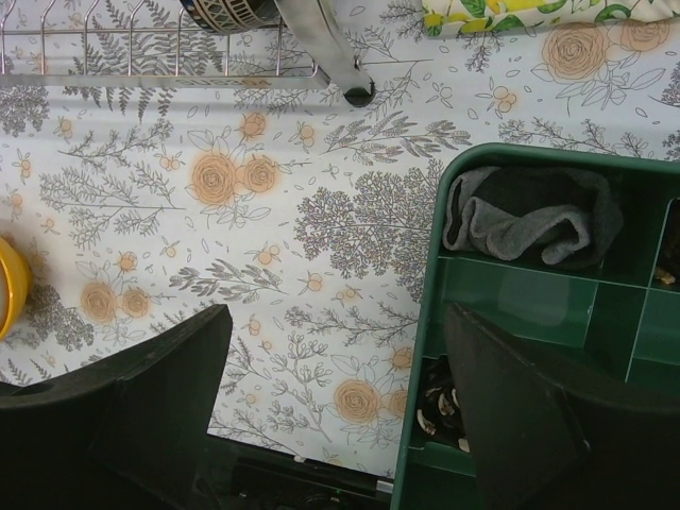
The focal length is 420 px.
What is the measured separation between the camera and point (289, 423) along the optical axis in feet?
1.20

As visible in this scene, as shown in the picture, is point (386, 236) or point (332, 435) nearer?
point (386, 236)

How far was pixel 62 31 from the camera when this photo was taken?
0.35 m

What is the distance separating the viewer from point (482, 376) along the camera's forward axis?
108 mm

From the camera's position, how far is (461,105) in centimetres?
29.3

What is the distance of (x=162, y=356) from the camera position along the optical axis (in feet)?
0.31

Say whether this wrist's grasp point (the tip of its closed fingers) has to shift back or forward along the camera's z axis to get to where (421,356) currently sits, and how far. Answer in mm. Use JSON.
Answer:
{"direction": "forward", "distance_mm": 89}

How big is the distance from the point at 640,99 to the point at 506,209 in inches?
4.62

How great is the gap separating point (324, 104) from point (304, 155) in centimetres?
4.1

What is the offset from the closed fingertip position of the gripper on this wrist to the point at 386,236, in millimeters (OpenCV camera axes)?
(36, -37, 171)

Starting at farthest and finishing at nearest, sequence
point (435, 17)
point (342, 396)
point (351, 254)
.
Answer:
point (342, 396)
point (351, 254)
point (435, 17)

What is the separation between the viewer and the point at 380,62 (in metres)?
0.30

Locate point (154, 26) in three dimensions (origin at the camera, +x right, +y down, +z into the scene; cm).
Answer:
(-15.2, -19.1, 33.8)

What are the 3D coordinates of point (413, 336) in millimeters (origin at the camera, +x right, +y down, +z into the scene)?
(58, 60, 328)

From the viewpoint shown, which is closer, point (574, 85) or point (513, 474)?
point (513, 474)

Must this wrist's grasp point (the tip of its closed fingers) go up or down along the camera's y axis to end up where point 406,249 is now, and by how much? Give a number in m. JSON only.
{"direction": "up", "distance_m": 0.027}

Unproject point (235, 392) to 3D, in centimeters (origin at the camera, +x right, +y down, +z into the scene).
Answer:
(-9.5, 12.0, 37.5)

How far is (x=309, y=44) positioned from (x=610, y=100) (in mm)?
205

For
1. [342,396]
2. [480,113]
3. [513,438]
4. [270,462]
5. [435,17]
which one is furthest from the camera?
[270,462]

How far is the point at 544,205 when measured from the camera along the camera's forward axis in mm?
246

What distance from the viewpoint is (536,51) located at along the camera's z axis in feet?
0.91

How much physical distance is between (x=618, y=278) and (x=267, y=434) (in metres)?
0.30

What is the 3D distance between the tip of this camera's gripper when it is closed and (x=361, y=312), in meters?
0.19

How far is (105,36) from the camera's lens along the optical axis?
0.35 meters

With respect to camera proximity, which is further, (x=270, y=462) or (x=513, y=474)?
(x=270, y=462)

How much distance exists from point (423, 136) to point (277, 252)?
0.14 metres

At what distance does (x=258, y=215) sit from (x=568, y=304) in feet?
0.80
